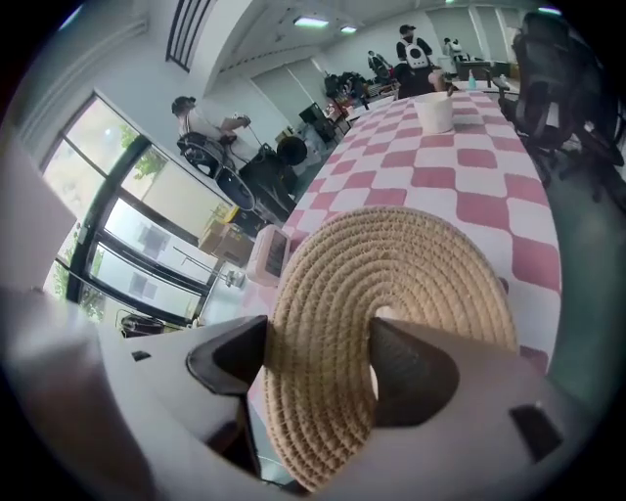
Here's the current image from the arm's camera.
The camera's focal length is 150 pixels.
**Give me the depth of the spot at pixel (331,125). I need it in metres. Leave out the unit.**
3.26

**Report the depth value at the spot at pixel (214,259). I need it in metres. Leave out the unit.**
2.57

**In this photo, does the spot at pixel (188,218) lie less than 4 meters from the point the shot was taken from? Yes or no?**
Yes.

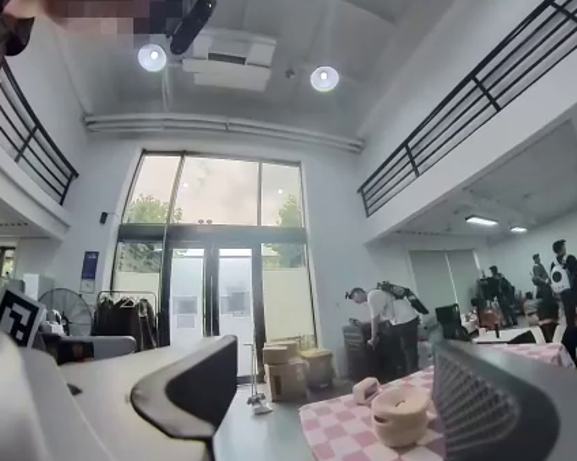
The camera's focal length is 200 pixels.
**Give me the depth of the tan box seen at (400,416). I need it in metres. Leave out the unit.**
0.35

**Report the depth value at the spot at pixel (400,200). I need it in metres. Leave out the unit.**
2.98

**In this photo, does the spot at pixel (462,208) lie less than 2 meters from the point the shot was taken from? Yes or no?**
No.

